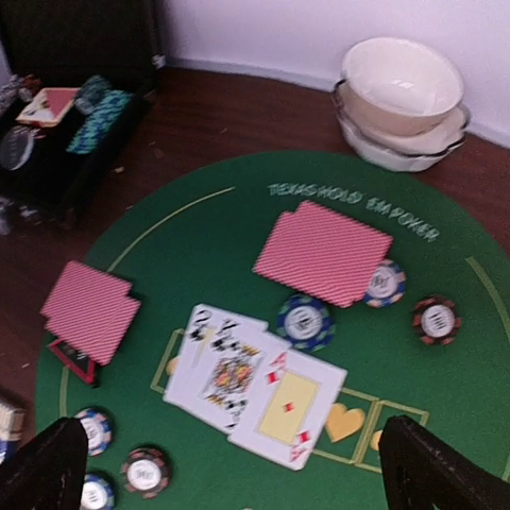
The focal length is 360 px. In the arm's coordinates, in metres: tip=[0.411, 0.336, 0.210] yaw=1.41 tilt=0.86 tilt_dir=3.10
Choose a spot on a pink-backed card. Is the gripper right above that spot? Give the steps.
Pink-backed card: at (319, 252)
Going straight down, the gripper lands at: (268, 422)
Gap right in the image ≈ 0.051 m
Gap up in the image ≈ 0.137 m
Image right, in the arm's axes = (cos(yaw), sin(yaw)) = (cos(1.41), sin(1.41)) = (0.160, 0.987)
Image up, in the arm's axes = (-sin(yaw), cos(yaw)) = (-0.987, 0.160)
Move = gap right × image right + gap up × image up = 0.051 × (0.160, 0.987) + 0.137 × (-0.987, 0.160) = (-0.127, 0.072) m
New position = tip + move = (0.411, 0.336) + (-0.127, 0.072) = (0.284, 0.408) m
Length of the move = √((-0.127)² + 0.072²) = 0.146 m
Lined up (within 0.02 m)? 0.146 ≥ 0.02, so no
